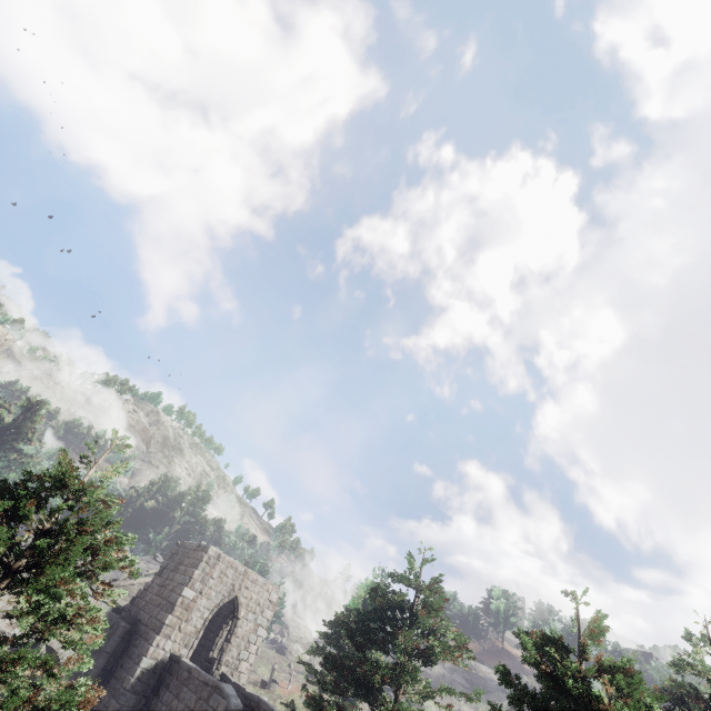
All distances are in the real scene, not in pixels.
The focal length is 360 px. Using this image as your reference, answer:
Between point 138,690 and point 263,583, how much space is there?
7.00 meters

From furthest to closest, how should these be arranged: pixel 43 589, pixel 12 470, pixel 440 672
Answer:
pixel 440 672 > pixel 12 470 > pixel 43 589

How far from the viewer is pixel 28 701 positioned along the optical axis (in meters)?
6.57

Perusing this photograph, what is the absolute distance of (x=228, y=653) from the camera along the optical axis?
62.4 feet

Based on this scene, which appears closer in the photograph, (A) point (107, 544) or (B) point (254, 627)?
(A) point (107, 544)

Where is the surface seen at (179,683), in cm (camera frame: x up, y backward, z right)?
(-1438, -1557, -771)

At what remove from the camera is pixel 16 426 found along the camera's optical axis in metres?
36.4

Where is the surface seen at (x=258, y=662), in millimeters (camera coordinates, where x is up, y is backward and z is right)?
(-40638, -47031, -12860)

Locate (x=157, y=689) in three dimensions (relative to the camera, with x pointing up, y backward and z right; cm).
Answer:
(-1519, -1617, -902)

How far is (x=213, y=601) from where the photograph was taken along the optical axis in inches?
755

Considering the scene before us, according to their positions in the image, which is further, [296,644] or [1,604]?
[296,644]

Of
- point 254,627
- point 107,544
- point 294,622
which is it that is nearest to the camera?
point 107,544

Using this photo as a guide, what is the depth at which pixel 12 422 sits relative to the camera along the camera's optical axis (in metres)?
36.4

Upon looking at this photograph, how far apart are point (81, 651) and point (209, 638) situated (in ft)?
64.8

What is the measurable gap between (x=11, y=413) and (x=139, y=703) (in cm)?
3408

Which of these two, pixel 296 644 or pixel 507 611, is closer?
pixel 296 644

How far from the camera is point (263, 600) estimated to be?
21.1 metres

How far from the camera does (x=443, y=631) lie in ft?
48.3

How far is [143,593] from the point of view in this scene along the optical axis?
67.4 ft

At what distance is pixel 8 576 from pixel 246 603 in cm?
1603

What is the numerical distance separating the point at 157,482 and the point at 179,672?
42236 mm

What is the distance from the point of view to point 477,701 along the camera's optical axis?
13.4 metres

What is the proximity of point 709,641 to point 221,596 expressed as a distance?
22.0 metres
